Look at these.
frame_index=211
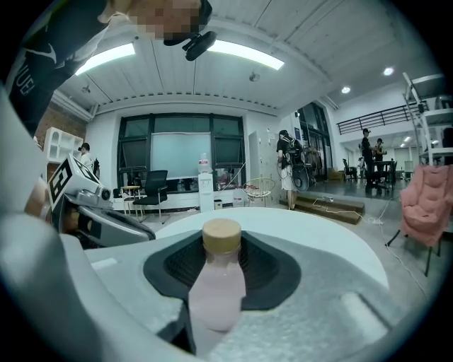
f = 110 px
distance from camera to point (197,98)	2.3 m
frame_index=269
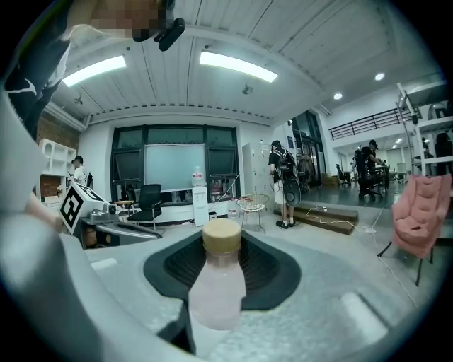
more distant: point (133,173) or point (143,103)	point (133,173)
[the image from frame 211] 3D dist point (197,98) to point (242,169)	2.3 m
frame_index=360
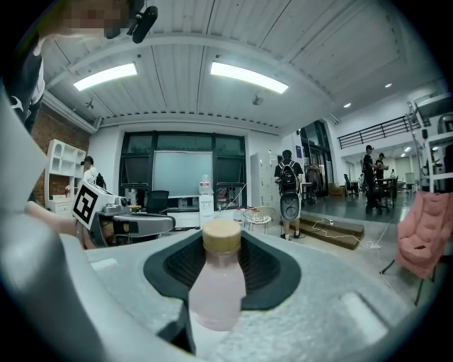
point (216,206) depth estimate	2.9 m
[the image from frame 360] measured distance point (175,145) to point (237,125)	1.8 m
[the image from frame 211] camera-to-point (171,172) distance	2.6 m
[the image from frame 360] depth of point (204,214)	2.2 m
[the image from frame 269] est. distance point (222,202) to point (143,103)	3.2 m
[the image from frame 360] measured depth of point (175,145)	2.8 m
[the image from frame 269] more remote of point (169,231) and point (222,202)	point (222,202)
